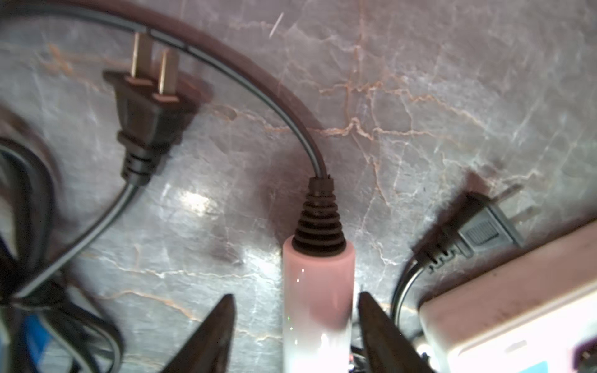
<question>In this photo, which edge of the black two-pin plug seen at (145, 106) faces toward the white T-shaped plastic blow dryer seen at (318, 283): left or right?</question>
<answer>right</answer>
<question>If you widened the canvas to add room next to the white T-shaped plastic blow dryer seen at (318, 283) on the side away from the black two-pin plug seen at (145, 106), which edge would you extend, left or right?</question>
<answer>right</answer>
